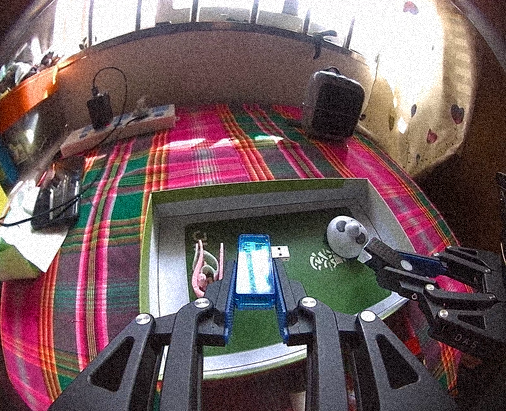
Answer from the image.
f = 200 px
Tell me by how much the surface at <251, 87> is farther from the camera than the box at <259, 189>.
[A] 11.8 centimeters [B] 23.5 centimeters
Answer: [B] 23.5 centimeters
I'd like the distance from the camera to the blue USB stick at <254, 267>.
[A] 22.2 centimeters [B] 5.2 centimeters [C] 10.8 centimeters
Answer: [C] 10.8 centimeters
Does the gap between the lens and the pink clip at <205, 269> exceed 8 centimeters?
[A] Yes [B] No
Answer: [A] Yes
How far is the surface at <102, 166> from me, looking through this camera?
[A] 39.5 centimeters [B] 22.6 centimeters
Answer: [B] 22.6 centimeters
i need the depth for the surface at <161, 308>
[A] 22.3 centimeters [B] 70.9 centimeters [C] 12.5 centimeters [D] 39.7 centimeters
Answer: [C] 12.5 centimeters
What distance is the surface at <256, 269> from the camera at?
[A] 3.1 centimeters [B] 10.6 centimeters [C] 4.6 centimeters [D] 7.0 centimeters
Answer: [B] 10.6 centimeters
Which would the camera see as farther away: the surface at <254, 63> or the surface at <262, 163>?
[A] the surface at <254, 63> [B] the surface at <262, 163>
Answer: [A] the surface at <254, 63>
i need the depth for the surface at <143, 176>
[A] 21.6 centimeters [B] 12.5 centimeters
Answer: [A] 21.6 centimeters
